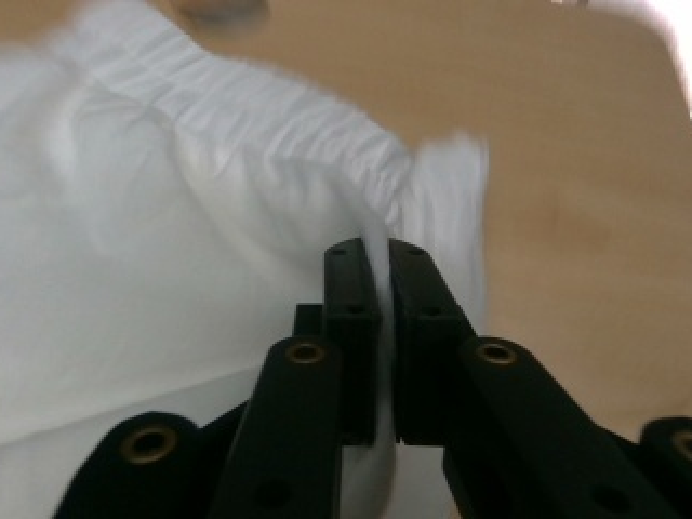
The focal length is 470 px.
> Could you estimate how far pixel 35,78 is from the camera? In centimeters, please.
19.9 cm
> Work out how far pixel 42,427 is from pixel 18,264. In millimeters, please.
68 mm
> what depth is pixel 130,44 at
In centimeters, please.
20.8 cm
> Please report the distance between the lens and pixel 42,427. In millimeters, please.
127 mm
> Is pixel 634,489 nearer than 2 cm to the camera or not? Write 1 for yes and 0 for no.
0
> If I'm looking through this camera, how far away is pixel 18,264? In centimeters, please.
16.4 cm
